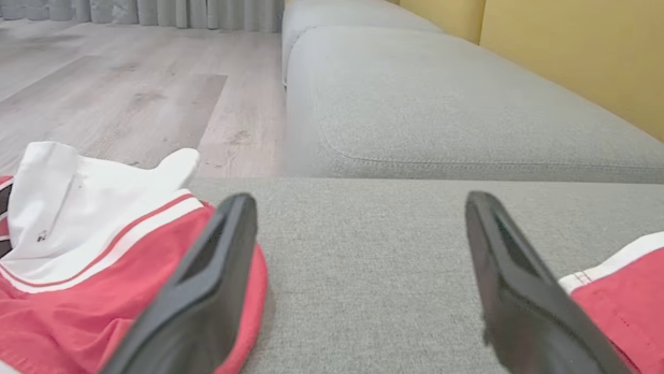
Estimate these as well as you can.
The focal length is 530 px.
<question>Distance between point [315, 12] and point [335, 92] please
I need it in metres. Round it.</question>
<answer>The distance is about 1.18m.</answer>
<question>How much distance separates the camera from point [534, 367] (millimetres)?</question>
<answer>75mm or so.</answer>
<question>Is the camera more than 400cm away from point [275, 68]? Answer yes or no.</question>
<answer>no</answer>
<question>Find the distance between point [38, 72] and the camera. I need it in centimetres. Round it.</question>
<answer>The depth is 226cm.</answer>
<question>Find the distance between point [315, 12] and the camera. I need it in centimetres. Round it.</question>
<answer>Point [315, 12] sits about 197cm away.</answer>
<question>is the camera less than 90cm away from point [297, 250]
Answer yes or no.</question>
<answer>yes</answer>
